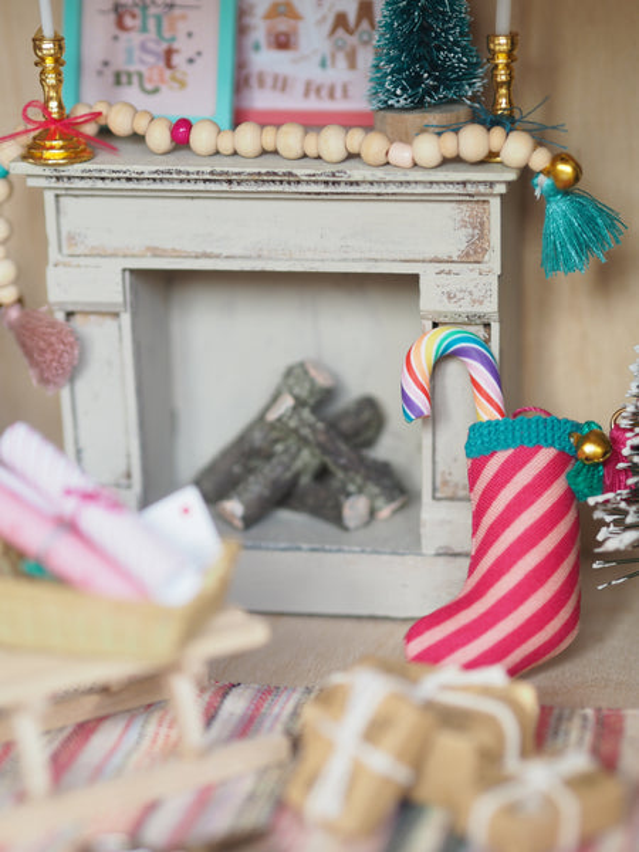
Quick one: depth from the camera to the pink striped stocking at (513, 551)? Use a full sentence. The estimated depth of the pink striped stocking at (513, 551) from the camera is 14.8 inches.
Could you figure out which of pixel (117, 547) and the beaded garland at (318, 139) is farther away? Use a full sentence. Of the pair pixel (117, 547) and the beaded garland at (318, 139), the one farther out is the beaded garland at (318, 139).
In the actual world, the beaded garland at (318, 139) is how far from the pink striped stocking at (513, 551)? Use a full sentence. A straight line from the beaded garland at (318, 139) to the pink striped stocking at (513, 551) would be 3.7 inches long.
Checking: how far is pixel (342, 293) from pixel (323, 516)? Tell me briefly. The estimated distance from pixel (323, 516) to pixel (342, 293) is 2.1 inches.
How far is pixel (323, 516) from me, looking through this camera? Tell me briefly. The z-distance from the camera to pixel (323, 516) is 16.9 inches.
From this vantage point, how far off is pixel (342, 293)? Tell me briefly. In camera coordinates, pixel (342, 293) has a depth of 17.2 inches.
